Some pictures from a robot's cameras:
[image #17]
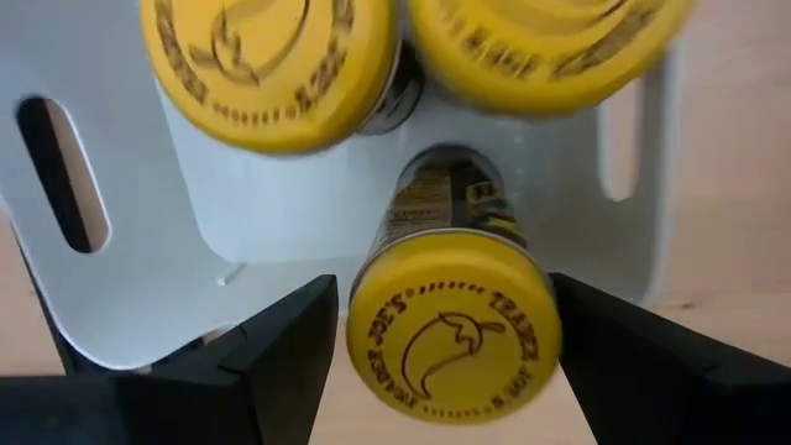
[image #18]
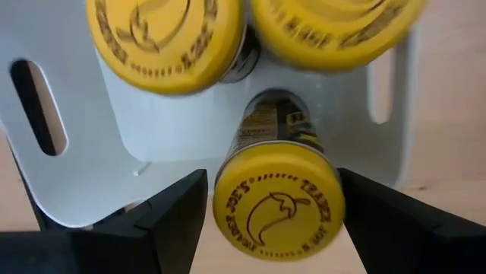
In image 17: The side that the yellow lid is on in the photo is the left.
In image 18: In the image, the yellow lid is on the left.
